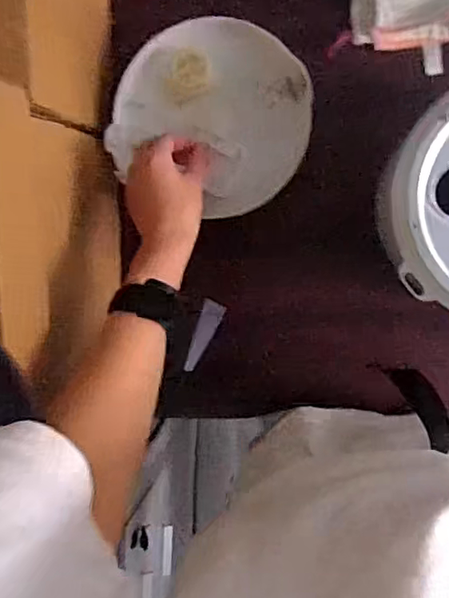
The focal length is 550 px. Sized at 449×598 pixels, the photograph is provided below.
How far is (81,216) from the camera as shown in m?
0.557

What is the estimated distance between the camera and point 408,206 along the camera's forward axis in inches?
16.54

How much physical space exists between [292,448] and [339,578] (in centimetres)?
20.8

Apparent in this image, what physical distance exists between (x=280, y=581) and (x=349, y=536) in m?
0.054

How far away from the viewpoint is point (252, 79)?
1.814 ft

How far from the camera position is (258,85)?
0.555 metres

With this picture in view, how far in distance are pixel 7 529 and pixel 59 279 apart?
27.9 centimetres

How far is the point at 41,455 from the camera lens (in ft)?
0.999

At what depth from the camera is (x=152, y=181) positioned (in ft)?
1.605

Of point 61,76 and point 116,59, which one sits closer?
point 61,76

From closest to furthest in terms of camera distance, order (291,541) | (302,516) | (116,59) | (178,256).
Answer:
(291,541), (302,516), (178,256), (116,59)

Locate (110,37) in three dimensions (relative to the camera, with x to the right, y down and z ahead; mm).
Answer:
(-132, -303, 626)

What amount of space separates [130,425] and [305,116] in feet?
1.141

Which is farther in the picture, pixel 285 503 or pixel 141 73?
pixel 141 73

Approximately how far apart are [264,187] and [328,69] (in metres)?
0.151

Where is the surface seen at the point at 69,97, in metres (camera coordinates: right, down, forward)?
(-0.151, -0.198, 0.534)

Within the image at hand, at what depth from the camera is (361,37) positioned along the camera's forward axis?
0.577 meters

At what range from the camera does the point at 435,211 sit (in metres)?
0.418

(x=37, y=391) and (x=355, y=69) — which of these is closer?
(x=37, y=391)

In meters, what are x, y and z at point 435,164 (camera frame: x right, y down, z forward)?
(0.162, -0.103, 0.411)

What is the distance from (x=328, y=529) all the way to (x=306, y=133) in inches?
14.98

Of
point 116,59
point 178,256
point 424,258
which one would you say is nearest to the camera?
point 424,258

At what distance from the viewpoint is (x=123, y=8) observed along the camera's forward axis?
2.062ft
